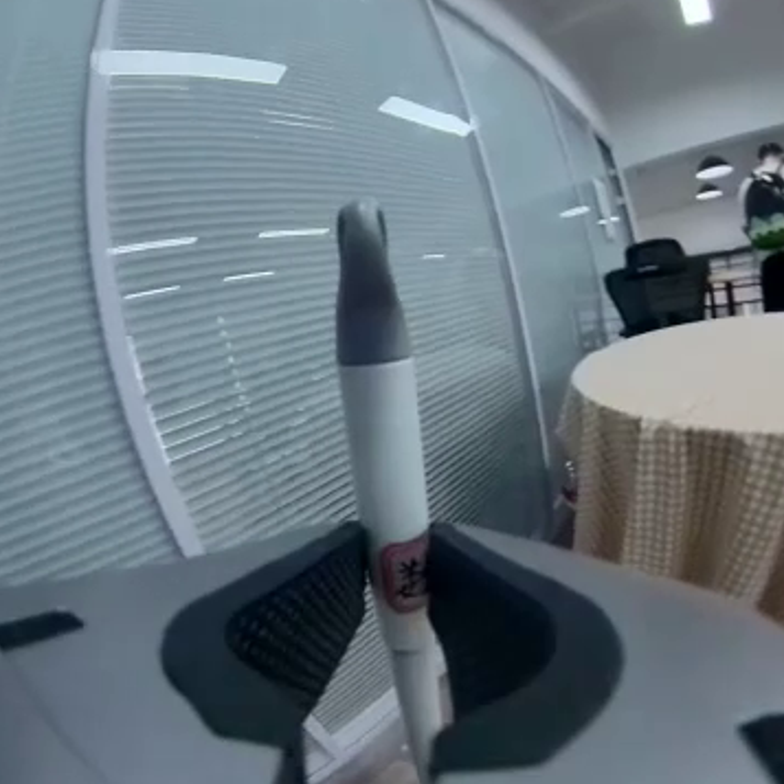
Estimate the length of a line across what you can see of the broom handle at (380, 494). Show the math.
Real size: about 2.1 cm
Opposite edges: (356, 498), (423, 489)
Size in pixels = sqrt((423 - 356)^2 + (498 - 489)^2) = 68 px
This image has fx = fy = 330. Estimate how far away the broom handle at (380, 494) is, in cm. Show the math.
Distance = focal length * real size / size in pixels = 330 * 2.1 / 68 = 10.2 cm
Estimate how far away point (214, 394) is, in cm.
50.3
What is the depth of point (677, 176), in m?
3.082
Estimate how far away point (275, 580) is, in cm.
6.5
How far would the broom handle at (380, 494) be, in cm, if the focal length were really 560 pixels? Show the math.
Distance = focal length * real size / size in pixels = 560 * 2.1 / 68 = 17.3 cm
